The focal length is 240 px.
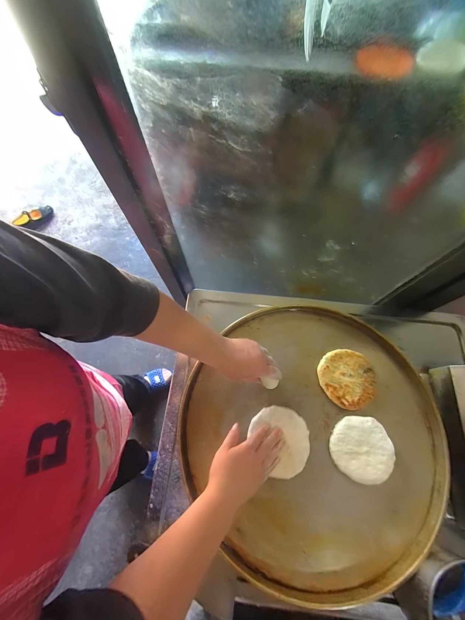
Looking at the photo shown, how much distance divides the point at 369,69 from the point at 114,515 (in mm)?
1997

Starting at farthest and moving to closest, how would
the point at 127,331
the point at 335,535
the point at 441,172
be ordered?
the point at 441,172 → the point at 335,535 → the point at 127,331

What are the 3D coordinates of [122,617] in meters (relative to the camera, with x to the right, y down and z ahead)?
(-0.110, 0.307, 0.241)

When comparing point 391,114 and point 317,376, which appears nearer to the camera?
point 317,376

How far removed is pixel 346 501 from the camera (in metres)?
0.45

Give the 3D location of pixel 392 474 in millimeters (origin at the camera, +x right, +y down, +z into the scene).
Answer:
(314, 322, 473)

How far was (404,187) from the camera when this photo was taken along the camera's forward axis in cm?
131.2

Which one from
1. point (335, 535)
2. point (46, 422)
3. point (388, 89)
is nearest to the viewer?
point (46, 422)

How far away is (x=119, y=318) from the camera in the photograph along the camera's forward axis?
32.0 cm

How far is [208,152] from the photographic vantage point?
14.86 inches

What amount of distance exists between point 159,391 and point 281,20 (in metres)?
1.19

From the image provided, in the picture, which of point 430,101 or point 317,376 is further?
point 430,101

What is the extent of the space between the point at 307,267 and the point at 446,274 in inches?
11.09

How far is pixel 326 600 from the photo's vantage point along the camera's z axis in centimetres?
39.8

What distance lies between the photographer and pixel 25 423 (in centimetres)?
22.1

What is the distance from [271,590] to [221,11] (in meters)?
0.76

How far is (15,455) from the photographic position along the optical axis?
211 mm

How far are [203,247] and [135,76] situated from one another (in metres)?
0.34

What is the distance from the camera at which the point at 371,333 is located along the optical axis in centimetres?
56.7

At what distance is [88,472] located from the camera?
0.891 ft

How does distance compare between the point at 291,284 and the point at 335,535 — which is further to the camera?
the point at 291,284

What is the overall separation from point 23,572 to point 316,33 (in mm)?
538

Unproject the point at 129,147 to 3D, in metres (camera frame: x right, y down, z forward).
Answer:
(-0.155, -0.245, 0.364)
